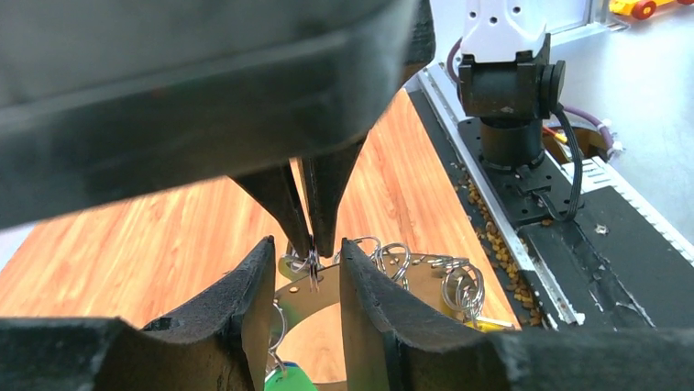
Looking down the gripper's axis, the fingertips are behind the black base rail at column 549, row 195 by 174 mm.
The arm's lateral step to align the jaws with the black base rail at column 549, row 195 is 241 mm to the right.
